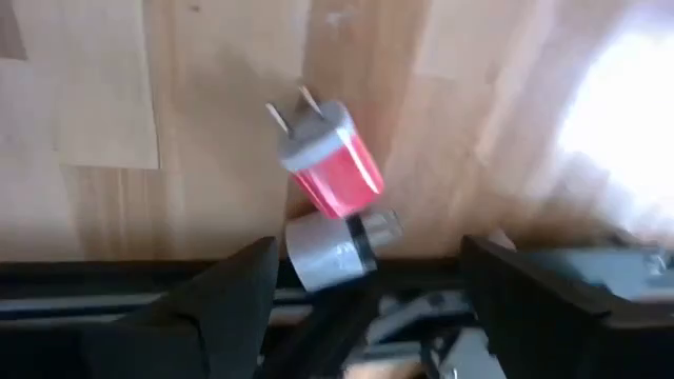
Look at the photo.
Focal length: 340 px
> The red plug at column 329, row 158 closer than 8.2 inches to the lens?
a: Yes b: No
a
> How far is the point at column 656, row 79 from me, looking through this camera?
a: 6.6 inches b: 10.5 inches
a
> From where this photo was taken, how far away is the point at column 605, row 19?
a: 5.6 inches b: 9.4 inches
a
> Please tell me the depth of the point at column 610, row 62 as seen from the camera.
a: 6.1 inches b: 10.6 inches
a
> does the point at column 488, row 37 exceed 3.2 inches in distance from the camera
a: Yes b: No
a
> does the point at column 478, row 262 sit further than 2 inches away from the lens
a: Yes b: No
a
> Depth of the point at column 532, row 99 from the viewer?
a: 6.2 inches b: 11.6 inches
a
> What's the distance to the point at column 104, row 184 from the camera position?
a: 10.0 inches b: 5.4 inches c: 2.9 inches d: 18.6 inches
b
